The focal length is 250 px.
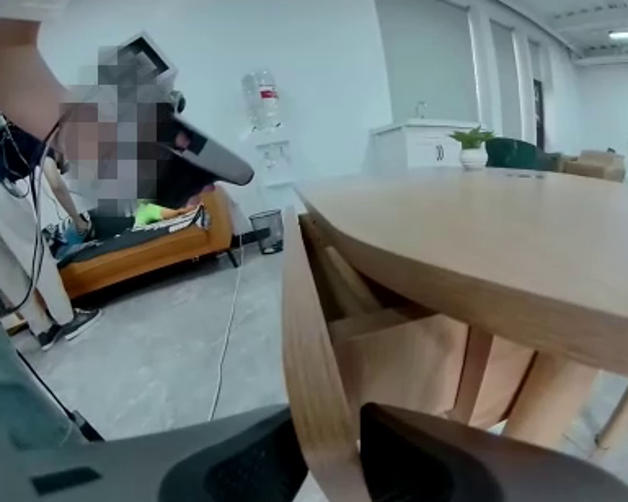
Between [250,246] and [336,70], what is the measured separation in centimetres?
168.4

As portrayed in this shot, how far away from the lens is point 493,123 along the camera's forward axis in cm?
252.3

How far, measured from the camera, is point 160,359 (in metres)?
0.758

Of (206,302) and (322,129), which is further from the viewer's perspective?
(322,129)

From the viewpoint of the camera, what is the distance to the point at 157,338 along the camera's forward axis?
0.899m

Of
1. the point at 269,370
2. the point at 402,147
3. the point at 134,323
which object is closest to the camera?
the point at 269,370

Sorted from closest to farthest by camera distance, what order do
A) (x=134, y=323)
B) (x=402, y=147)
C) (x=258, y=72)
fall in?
(x=134, y=323) < (x=258, y=72) < (x=402, y=147)

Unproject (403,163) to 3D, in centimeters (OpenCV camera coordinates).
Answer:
(70.3, -71.3, 186.0)

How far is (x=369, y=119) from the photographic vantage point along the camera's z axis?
211.0 centimetres

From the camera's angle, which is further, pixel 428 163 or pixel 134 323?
pixel 428 163

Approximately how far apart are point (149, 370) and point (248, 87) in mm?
1862

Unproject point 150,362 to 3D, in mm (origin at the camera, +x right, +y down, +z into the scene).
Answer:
(-595, 381, 748)

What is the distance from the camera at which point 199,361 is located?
2.376 feet

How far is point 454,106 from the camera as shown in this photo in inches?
98.80

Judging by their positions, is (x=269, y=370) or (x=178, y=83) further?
(x=178, y=83)

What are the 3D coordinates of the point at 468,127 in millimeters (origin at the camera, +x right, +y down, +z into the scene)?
(1362, -1157, 1887)

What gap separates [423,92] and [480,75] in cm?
105.5

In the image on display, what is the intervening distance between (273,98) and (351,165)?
876 millimetres

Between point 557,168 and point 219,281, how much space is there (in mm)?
3997

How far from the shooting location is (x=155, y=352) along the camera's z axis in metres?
0.799

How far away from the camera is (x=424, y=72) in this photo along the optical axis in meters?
2.295

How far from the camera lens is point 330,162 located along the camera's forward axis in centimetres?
212.1

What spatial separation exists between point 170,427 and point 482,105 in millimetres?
4039
